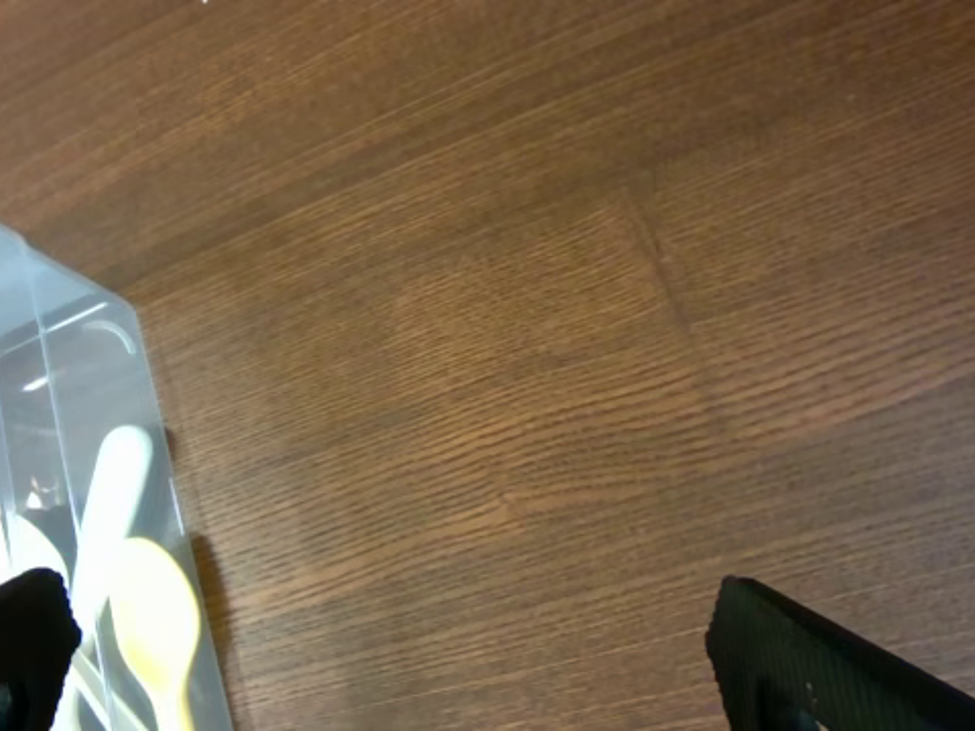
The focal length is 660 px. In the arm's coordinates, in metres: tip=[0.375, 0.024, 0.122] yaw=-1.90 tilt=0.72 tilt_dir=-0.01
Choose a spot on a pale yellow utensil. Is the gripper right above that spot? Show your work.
Pale yellow utensil: pixel (149, 589)
Where the gripper would land: (497, 562)
Error right in the picture ~ -0.123 m
Error up in the picture ~ -0.011 m
Picture right, in the arm's axes = (cos(yaw), sin(yaw)) = (cos(-1.90), sin(-1.90)) = (-0.323, -0.946)
Picture up, in the arm's axes = (-sin(yaw), cos(yaw)) = (0.946, -0.323)
Move = error right * picture right + error up * picture up = -0.123 * (-0.323, -0.946) + (-0.011) * (0.946, -0.323) = (0.029, 0.120) m
Target = tip + move = (0.375, 0.024) + (0.029, 0.120) = (0.404, 0.144) m
Distance to move = sqrt(0.029**2 + 0.120**2) = 0.123 m
Lined up (within 0.02 m)? 0.123 >= 0.02, so no
